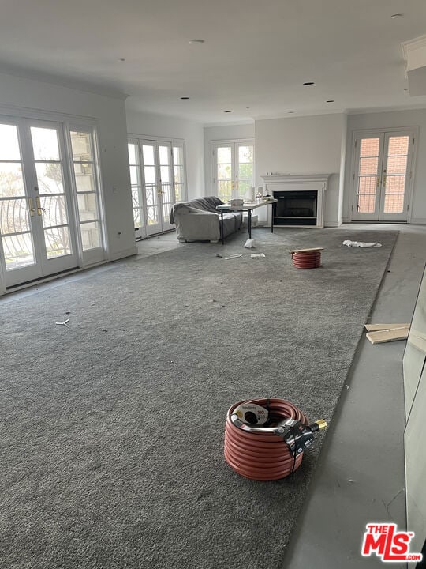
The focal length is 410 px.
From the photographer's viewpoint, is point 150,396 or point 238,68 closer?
point 150,396

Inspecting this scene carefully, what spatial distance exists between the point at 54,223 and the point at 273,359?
3984mm

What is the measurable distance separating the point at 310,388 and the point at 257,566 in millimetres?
1275

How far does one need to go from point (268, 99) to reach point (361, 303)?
490cm

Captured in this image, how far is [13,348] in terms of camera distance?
3.35 m

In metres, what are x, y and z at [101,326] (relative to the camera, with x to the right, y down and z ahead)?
(-1.03, 0.39, 3.79)

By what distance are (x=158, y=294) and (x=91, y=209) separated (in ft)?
7.89

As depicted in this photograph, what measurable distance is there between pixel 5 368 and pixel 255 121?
8529mm

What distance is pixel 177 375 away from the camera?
2.82 metres

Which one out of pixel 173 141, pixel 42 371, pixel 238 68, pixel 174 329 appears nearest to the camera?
pixel 42 371

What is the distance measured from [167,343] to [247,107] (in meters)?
6.56

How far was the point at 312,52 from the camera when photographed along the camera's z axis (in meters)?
4.56

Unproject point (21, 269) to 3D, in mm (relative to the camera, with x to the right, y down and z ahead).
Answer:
(-2424, -185, 5223)

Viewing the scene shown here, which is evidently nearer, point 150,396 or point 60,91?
point 150,396

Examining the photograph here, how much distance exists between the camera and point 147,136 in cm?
890

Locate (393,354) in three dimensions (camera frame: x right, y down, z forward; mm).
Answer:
(1349, 522, 3084)

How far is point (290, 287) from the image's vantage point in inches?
193

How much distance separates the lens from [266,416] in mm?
2061

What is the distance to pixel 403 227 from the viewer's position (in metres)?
9.23

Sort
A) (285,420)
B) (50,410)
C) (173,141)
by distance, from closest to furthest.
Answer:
(285,420) → (50,410) → (173,141)

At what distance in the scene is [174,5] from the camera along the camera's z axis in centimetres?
315

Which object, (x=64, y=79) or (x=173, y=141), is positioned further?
(x=173, y=141)

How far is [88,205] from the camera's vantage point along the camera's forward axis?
6305 millimetres
